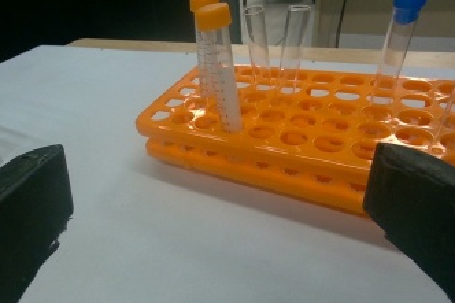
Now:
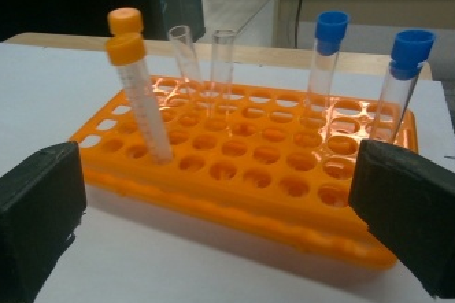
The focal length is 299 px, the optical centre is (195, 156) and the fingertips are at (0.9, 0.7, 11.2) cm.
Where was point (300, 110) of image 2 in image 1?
[367, 89]
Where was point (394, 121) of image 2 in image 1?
out of view
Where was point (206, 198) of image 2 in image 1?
[275, 164]
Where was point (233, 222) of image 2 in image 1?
[301, 190]
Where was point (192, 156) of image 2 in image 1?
[261, 127]
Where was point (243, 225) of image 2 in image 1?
[311, 193]
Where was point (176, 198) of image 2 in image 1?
[242, 168]
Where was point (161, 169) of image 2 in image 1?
[230, 137]
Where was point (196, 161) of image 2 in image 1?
[266, 130]
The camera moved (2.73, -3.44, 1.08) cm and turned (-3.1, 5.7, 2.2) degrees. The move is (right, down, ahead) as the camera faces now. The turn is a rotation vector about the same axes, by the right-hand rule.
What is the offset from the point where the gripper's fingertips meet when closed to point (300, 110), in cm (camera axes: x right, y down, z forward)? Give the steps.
Match in image 1: (367, 89)
Lens distortion: small
Corrected for the turn = (367, 89) rotated by (3.1, -5.7, -2.2) degrees = (329, 70)
Shift in y = 70 - 110 = -40 px
Pixels from centre = 70 - 156 = -86 px
Depth = (focal length · move down - pixels from centre · move ahead) / shift = (299 · (-3.44) - (-86) · 1.08) / (-40) = (-1028.56 - (-92.88)) / (-40) = -935.68 / (-40) = 23.4 cm
Right of the camera = (x - centre x) · depth / focal length = (300 - 195) · 23.4 / 299 = 8.2 cm
Down from the camera = (y - centre y) · depth / focal length = (110 - 156) · 23.4 / 299 = -3.6 cm
Offset = (right, down, depth) - fingertips = (8.2, -3.6, 23.4) - (0.9, 0.7, 11.2) = (7.3, -4.3, 12.2) cm
Would closing now pinch that exact spot? no
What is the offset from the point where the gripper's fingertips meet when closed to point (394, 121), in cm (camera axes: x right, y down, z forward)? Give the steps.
Match in image 1: out of view, so can't triangulate
Estimated depth ≈ 17.7 cm
Right of the camera = (x - centre x) · depth / focal length = (394 - 195) · 17.7 / 299 = 11.8 cm
Down from the camera = (y - centre y) · depth / focal length = (121 - 156) · 17.7 / 299 = -2.1 cm
Offset = (right, down, depth) - fingertips = (11.8, -2.1, 17.7) - (0.9, 0.7, 11.2) = (10.9, -2.8, 6.5) cm
Would closing now pinch that exact spot? no
